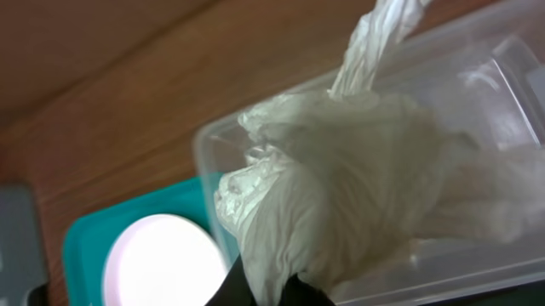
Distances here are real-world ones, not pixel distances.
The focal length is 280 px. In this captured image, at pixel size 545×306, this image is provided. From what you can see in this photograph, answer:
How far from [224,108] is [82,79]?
26.2 cm

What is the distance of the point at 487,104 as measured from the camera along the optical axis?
284mm

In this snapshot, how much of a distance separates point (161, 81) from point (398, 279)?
39.7cm

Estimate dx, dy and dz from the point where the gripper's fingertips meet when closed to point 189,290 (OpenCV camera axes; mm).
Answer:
(-103, 142, 256)

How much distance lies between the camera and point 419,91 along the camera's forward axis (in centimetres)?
30.3

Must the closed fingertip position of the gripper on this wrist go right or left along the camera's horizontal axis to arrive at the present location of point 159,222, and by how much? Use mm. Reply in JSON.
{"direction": "left", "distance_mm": 145}

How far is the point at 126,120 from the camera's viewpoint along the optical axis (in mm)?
414

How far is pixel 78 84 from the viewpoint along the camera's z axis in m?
0.449

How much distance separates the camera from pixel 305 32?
350mm

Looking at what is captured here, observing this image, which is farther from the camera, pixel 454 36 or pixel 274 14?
pixel 274 14

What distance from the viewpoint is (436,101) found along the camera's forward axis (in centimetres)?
29.7

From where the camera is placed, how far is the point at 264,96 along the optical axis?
1.174 feet

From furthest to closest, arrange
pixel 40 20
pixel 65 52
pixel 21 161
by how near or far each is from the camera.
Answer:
pixel 21 161
pixel 65 52
pixel 40 20

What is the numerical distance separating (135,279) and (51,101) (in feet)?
1.087

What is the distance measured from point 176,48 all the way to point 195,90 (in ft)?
0.245

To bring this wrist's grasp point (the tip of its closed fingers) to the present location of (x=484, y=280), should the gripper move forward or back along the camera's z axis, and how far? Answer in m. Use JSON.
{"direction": "forward", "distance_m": 0.174}

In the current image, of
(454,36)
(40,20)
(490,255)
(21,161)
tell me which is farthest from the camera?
(21,161)

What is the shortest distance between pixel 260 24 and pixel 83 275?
443 millimetres

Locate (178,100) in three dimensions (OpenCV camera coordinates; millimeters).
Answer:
(-130, -73, 392)

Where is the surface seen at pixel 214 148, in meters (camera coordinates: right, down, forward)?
(-0.053, -0.004, 0.262)

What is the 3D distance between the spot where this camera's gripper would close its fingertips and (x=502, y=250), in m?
0.292

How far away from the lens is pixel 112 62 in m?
0.432

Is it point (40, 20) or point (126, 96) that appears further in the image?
point (126, 96)

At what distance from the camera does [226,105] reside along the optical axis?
1.216 ft

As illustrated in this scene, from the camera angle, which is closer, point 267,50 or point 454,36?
point 454,36

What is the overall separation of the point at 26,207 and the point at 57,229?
64mm

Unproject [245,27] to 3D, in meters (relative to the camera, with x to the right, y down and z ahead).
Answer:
(-0.033, -0.169, 0.374)
